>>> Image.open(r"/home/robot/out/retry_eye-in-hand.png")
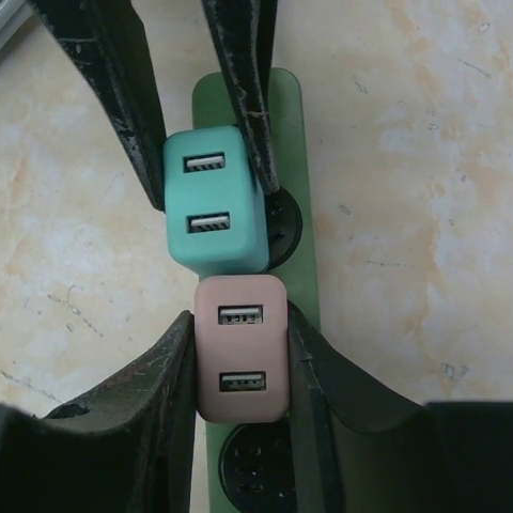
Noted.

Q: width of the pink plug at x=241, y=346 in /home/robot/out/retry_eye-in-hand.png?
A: About 2.5 cm
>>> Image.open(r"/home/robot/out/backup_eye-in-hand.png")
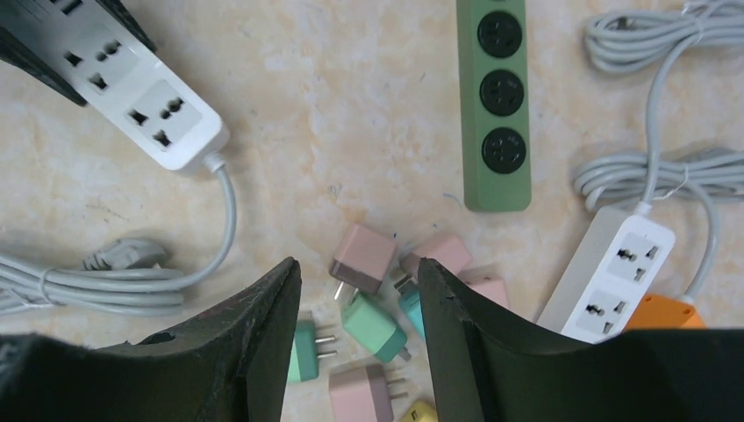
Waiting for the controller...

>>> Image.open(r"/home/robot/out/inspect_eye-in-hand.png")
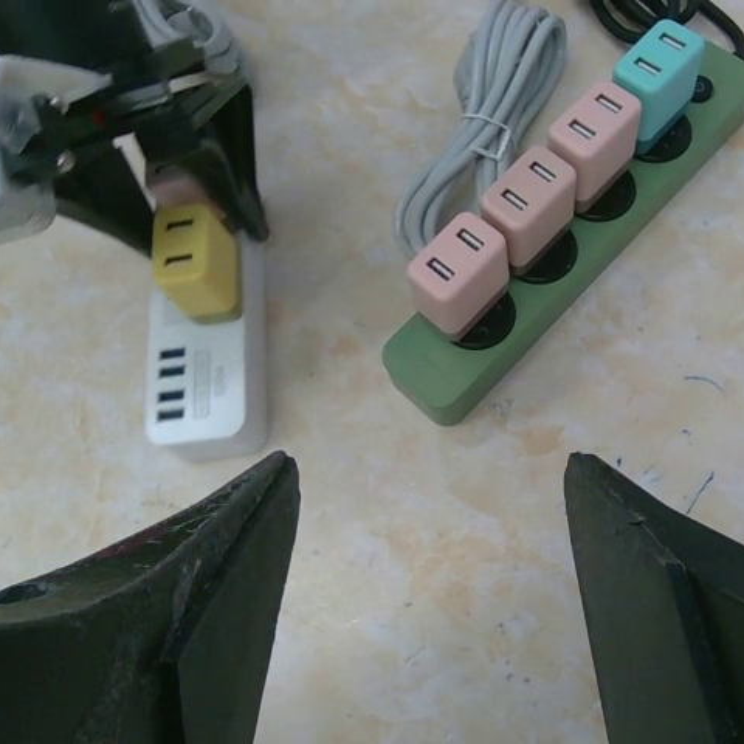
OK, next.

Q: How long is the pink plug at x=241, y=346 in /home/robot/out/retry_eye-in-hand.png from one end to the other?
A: About 3.9 cm
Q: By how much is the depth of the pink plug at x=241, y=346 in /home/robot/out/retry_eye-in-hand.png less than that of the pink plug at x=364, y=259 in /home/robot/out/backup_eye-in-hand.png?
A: 16.3 cm
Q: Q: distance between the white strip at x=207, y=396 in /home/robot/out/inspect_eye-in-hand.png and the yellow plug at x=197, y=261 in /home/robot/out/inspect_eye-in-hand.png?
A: About 6.6 cm
